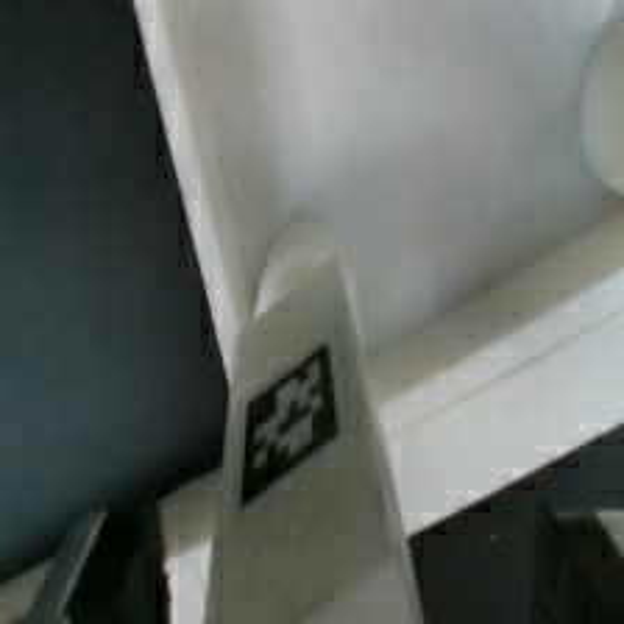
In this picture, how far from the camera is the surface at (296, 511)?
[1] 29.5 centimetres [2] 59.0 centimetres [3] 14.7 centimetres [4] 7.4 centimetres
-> [4] 7.4 centimetres
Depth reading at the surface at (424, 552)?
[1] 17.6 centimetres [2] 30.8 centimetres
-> [1] 17.6 centimetres
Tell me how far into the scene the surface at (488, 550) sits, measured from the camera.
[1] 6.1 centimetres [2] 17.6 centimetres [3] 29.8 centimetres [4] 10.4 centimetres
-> [2] 17.6 centimetres
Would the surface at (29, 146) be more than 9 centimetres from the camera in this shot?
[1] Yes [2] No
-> [1] Yes
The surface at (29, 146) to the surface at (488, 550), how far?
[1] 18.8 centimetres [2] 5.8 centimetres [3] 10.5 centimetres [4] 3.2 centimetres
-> [1] 18.8 centimetres
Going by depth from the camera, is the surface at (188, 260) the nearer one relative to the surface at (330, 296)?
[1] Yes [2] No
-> [2] No
